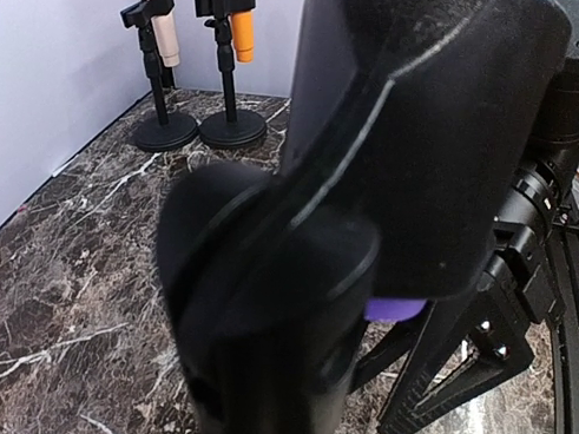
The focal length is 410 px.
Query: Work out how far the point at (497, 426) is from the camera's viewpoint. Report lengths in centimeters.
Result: roughly 29 centimetres
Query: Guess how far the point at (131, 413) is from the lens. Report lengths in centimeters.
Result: roughly 30 centimetres
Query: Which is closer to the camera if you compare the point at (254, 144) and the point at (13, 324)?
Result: the point at (13, 324)
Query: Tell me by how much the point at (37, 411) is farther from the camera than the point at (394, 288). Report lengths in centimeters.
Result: roughly 23 centimetres
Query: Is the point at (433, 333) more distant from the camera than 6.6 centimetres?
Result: yes
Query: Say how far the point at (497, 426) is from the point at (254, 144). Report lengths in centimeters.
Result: roughly 50 centimetres
